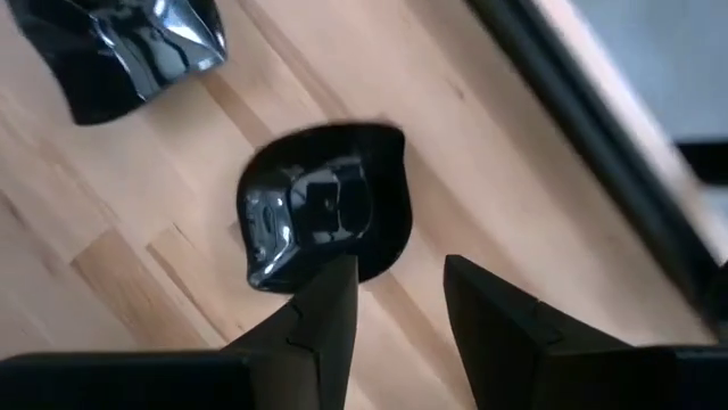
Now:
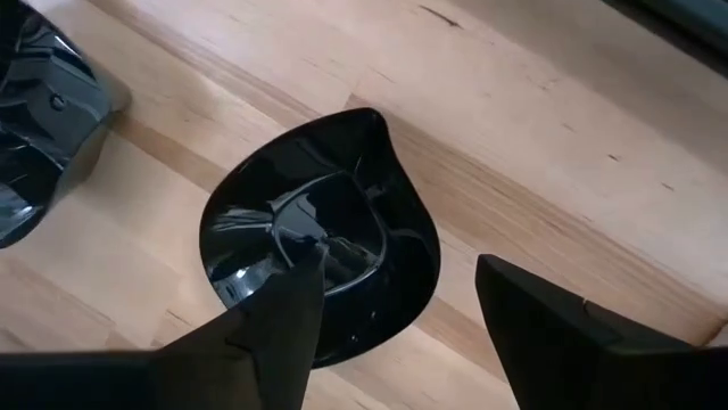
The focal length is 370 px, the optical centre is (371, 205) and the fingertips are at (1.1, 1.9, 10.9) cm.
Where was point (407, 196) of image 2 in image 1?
[401, 196]
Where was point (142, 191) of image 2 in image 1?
[196, 127]
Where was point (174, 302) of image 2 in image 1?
[182, 218]
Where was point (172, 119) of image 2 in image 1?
[243, 79]
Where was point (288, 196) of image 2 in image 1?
[314, 168]
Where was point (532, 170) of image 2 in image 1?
[482, 206]
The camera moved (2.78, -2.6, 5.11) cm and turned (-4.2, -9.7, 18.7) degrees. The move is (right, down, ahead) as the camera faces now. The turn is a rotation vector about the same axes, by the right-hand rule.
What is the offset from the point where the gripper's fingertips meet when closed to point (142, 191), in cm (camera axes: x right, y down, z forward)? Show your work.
Same point in image 1: (196, 127)
Lens distortion: small
Corrected for the turn = (196, 127) rotated by (4.2, 9.7, -18.7) degrees = (246, 152)
Disparity in x = 246 - 142 = 104 px
Pixels from centre = 246 - 371 = -125 px
Depth = (focal length * move right - pixels from centre * move ahead) / disparity = (370 * 2.78 - (-125) * 5.11) / 104 = (1028.6 - (-638.75)) / 104 = 1667.35 / 104 = 16.0 cm
Right of the camera = (x - centre x) * depth / focal length = (142 - 371) * 16.0 / 370 = -9.9 cm
Down from the camera = (y - centre y) * depth / focal length = (191 - 205) * 16.0 / 370 = -0.6 cm
From the fingertips = (right, down, depth) - fingertips = (-9.9, -0.6, 16.0) - (1.1, 1.9, 10.9) = (-11.0, -2.5, 5.1) cm
Between the fingers? no
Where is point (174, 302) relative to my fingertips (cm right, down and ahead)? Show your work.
Same point in image 1: (182, 218)
Lens distortion: small
Corrected for the turn = (182, 218) rotated by (4.2, 9.7, -18.7) degrees = (264, 237)
Disparity in x = 264 - 174 = 90 px
Pixels from centre = 264 - 371 = -107 px
Depth = (focal length * move right - pixels from centre * move ahead) / disparity = (370 * 2.78 - (-107) * 5.11) / 90 = (1028.6 - (-546.77)) / 90 = 1575.37 / 90 = 17.5 cm
Right of the camera = (x - centre x) * depth / focal length = (174 - 371) * 17.5 / 370 = -9.3 cm
Down from the camera = (y - centre y) * depth / focal length = (302 - 205) * 17.5 / 370 = 4.6 cm
From the fingertips = (right, down, depth) - fingertips = (-9.3, 4.6, 17.5) - (1.1, 1.9, 10.9) = (-10.4, 2.7, 6.6) cm
Between the fingers? no
